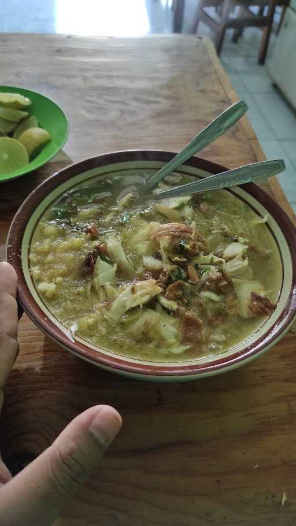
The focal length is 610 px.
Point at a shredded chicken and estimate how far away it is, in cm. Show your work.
Location: (133, 297)
Opposite edges: (108, 314), (156, 283)
Apparent size = √((156 − 108)² + (314 − 283)²) = 57 px
Physical size ≈ 3.7 cm
Distance from the camera = focal length × physical size ÷ apparent size = 610 × 3.7 ÷ 57 = 39.6 cm
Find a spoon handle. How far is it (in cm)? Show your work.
Location: (226, 178)
Opposite edges: (147, 196), (284, 165)
Apparent size = √((284 − 147)² + (196 − 165)²) = 140 px
Physical size ≈ 10.5 cm
Distance from the camera = focal length × physical size ÷ apparent size = 610 × 10.5 ÷ 140 = 45.8 cm
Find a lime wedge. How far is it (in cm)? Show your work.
Location: (34, 140)
Opposite edges: (25, 146), (47, 131)
Apparent size = √((47 − 25)² + (146 − 131)²) = 27 px
Physical size ≈ 2.3 cm
Distance from the camera = focal length × physical size ÷ apparent size = 610 × 2.3 ÷ 27 = 52.0 cm
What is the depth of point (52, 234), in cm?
43.1
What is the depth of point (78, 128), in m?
0.569
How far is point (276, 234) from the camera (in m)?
0.436
